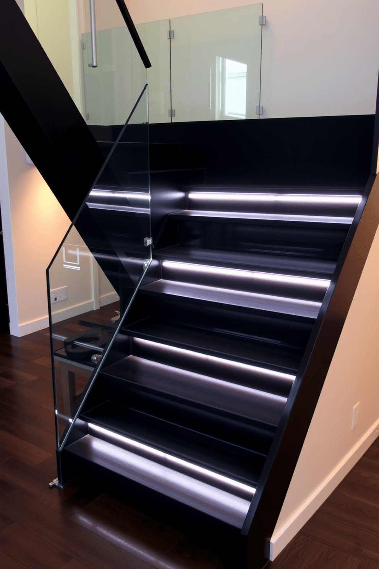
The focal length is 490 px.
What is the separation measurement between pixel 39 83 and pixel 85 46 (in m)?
1.82

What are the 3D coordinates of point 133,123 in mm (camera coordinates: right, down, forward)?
(-302, -866, 2631)

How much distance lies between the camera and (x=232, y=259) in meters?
2.85

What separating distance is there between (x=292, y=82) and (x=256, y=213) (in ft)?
6.51

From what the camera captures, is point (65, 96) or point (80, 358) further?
point (65, 96)

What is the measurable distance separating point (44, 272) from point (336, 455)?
320cm

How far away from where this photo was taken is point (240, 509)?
1960 mm

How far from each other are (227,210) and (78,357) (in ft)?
4.51

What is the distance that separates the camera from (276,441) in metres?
1.84

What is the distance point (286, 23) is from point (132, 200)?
270cm

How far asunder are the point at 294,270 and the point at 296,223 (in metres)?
0.29

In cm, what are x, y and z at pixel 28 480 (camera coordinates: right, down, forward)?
(-82, 100, 249)

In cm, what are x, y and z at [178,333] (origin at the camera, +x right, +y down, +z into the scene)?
(-6, 27, 272)

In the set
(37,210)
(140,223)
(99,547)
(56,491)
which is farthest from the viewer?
(37,210)

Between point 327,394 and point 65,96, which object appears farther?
point 65,96

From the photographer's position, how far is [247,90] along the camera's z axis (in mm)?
4055

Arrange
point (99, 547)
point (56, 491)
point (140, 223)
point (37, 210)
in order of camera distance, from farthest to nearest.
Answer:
point (37, 210)
point (140, 223)
point (56, 491)
point (99, 547)

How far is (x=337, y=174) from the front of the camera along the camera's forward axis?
3287 mm

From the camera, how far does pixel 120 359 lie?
272 centimetres

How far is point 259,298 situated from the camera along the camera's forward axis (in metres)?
2.59

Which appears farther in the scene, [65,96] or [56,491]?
[65,96]

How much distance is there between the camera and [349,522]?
2.23m

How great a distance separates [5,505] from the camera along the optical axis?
2307mm
